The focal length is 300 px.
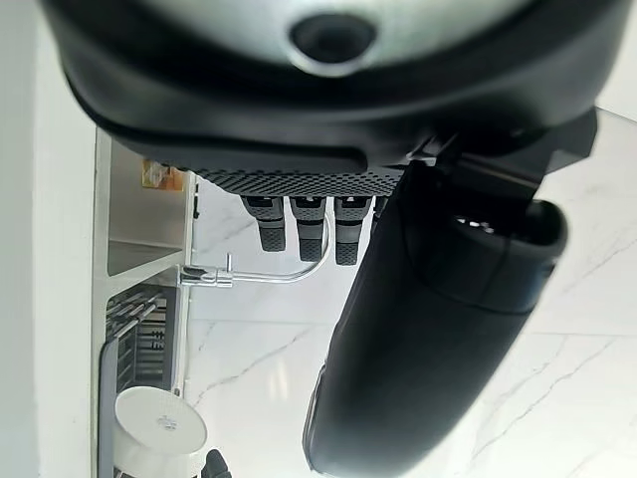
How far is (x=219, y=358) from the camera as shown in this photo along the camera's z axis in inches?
29.43

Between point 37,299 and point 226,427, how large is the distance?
738 millimetres

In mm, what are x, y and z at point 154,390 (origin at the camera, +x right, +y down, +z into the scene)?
(-295, 230, 499)

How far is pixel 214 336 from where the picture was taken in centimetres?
73.6

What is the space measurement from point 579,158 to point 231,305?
0.759 m

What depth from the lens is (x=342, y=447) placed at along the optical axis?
0.070m

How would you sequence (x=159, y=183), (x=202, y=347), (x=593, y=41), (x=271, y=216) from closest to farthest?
(x=593, y=41)
(x=271, y=216)
(x=159, y=183)
(x=202, y=347)

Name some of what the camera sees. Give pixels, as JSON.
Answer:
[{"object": "tap", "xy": [253, 274]}]

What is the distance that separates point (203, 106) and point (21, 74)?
0.206 meters

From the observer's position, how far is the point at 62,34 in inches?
1.63

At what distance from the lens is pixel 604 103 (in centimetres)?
79.2

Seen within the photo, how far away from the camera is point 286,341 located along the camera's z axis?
0.792m

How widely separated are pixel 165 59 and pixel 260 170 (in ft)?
0.105

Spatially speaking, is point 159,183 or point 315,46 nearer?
point 315,46

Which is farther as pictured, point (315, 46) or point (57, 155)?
point (57, 155)

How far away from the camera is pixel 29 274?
7.02 inches

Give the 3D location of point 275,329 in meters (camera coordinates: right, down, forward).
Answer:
(-0.149, 0.200, 0.777)

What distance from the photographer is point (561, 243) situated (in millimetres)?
49
